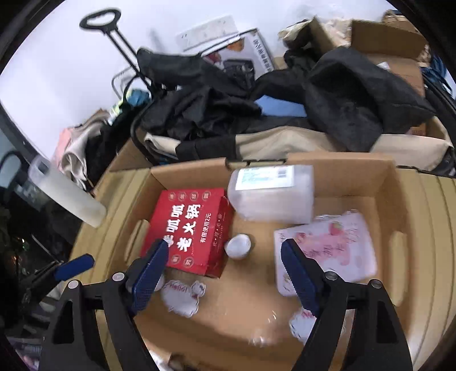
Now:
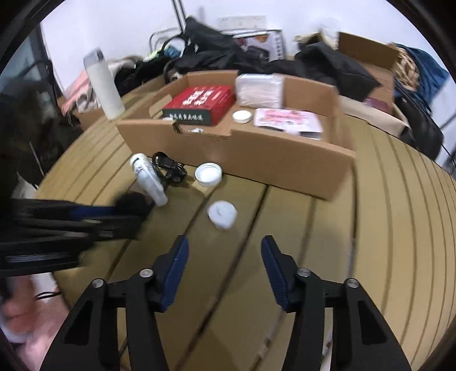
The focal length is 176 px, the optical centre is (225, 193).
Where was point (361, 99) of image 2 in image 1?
[405, 131]
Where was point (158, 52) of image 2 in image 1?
[120, 105]
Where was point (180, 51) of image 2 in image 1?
[148, 92]
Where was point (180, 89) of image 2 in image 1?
[153, 199]
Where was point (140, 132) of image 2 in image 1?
hidden
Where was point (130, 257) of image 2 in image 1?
out of view
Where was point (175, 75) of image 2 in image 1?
[147, 137]
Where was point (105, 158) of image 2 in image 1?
hidden
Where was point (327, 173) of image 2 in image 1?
out of view
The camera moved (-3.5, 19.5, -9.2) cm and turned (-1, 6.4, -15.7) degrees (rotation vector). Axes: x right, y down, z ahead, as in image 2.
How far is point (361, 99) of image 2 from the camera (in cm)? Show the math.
In image 1: (405, 131)
Lens distortion: too large to triangulate
Depth by eye ≈ 26.8 cm
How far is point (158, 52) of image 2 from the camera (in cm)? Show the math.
In image 1: (120, 105)
Lens distortion: too large to triangulate
Depth by eye ≈ 53.7 cm
